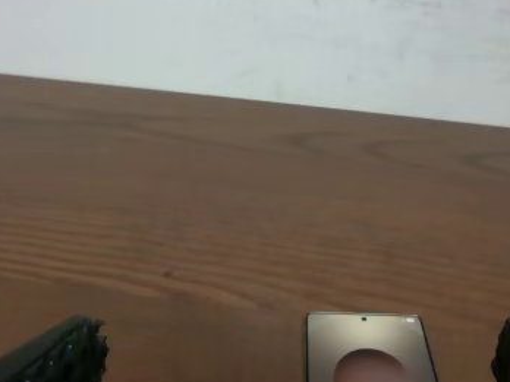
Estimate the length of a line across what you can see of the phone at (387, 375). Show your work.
Physical size ≈ 7.8 cm
Edges: (307, 375), (435, 375)
Apparent size = 435 − 307 = 128 px
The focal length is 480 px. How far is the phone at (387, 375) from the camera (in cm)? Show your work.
Distance = focal length × physical size / apparent size = 480 × 7.8 / 128 = 29.2 cm
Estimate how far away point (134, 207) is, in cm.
40.0
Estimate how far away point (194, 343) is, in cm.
29.0
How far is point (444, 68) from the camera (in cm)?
59.4
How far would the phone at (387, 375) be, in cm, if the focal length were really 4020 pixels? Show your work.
Distance = focal length × physical size / apparent size = 4020 × 7.8 / 128 = 245.0 cm
